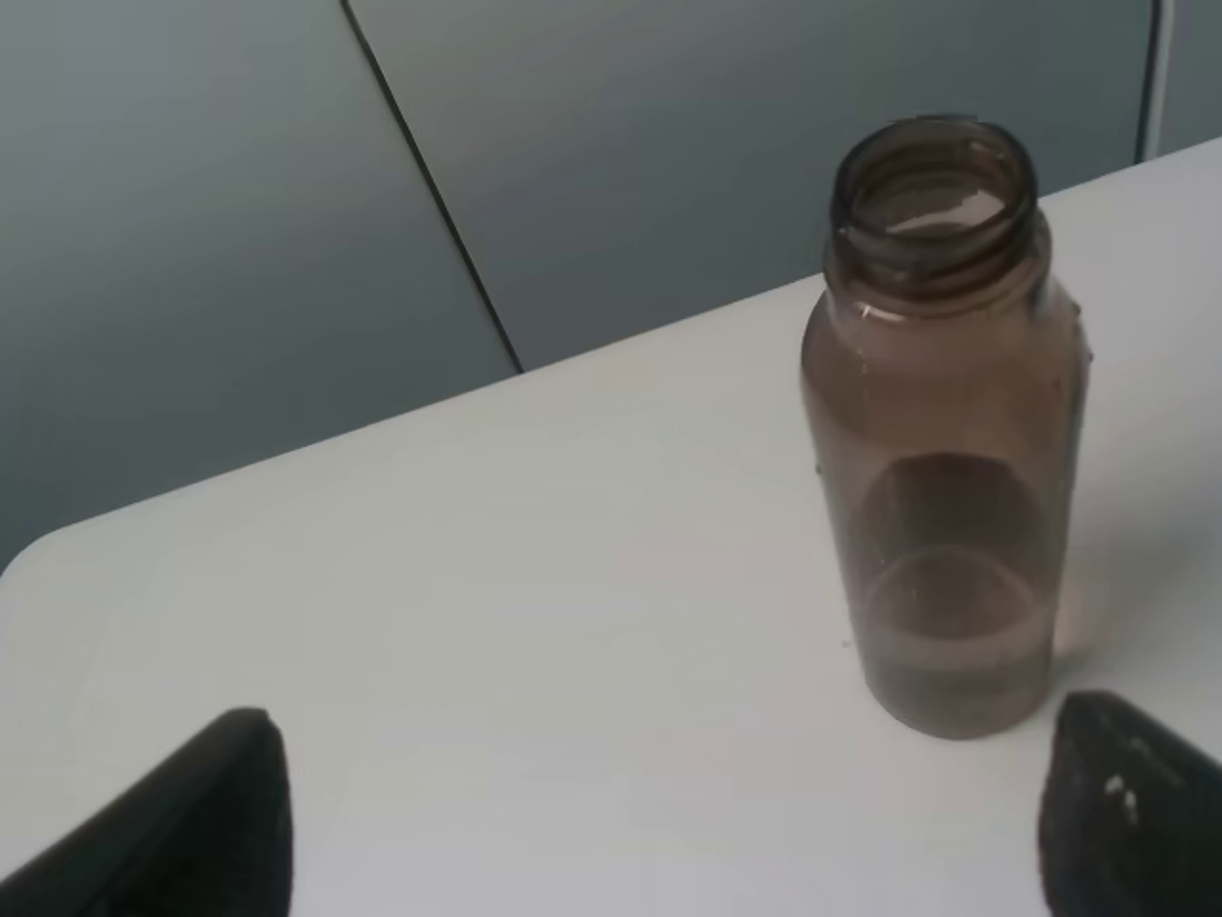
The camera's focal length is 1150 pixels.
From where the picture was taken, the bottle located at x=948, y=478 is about 27.1 centimeters away.
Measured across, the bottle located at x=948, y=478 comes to 6.6 centimeters.
